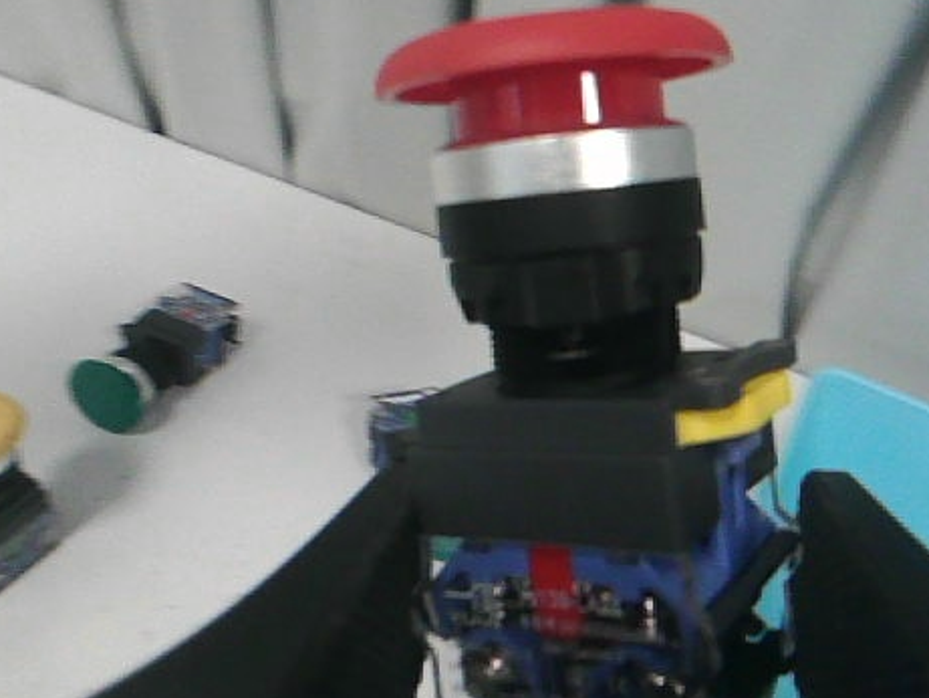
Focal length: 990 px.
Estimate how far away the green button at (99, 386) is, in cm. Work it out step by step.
Actual span ≈ 3.6 cm
Edge pixels: (77, 364), (136, 422)
Span in the image = √((136 - 77)² + (422 - 364)²) = 83 px
Distance from the camera = focal length · actual span / span in the image = 990 · 3.6 / 83 = 42.9 cm
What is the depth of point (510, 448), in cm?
10.0
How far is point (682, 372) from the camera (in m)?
0.10
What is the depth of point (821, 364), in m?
0.55
